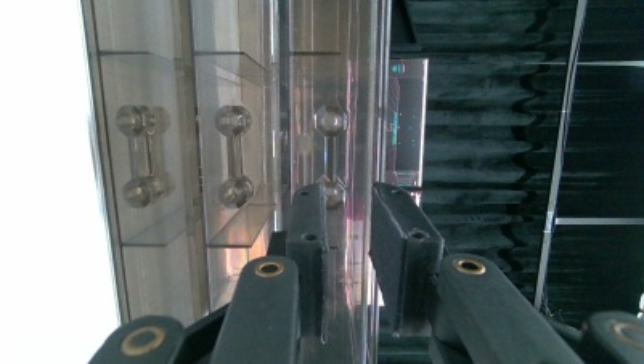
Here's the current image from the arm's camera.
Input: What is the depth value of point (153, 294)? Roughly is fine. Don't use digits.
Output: one hundred twenty-three millimetres
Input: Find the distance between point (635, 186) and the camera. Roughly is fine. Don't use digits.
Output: one thousand seven hundred eighty millimetres
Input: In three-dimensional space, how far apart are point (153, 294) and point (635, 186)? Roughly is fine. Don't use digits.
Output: two thousand three hundred thirty-eight millimetres
